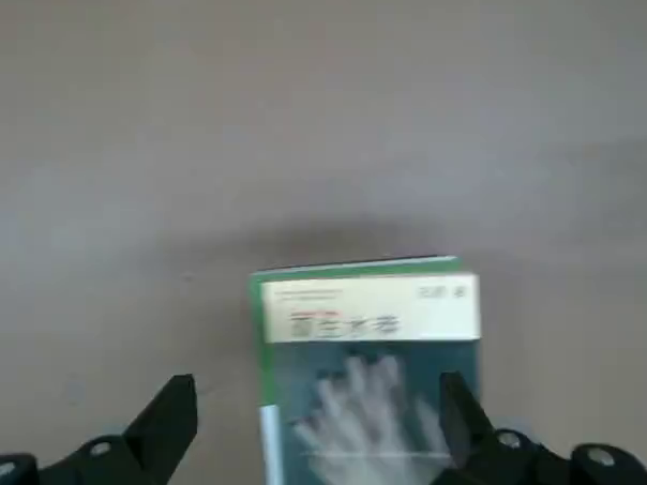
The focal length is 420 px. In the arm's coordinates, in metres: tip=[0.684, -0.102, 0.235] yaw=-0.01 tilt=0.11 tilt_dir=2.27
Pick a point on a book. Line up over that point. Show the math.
Book: pixel (370, 367)
Spot straight below the gripper: (350, 292)
Error right in the image ≈ 0.015 m
Error up in the image ≈ -0.062 m
Image right, in the arm's axes = (cos(yaw), sin(yaw)) = (cos(-0.01), sin(-0.01)) = (1.000, -0.010)
Image up, in the arm's axes = (-sin(yaw), cos(yaw)) = (0.010, 1.000)
Move = error right · image right + error up · image up = 0.015 · (1.000, -0.010) + (-0.062) · (0.010, 1.000) = (0.014, -0.062) m
Target = tip + move = (0.684, -0.102) + (0.014, -0.062) = (0.698, -0.164) m
Distance to move = √(0.014² + (-0.062)²) = 0.064 m
Lined up already (within 0.02 m)? 0.064 ≥ 0.02, so no
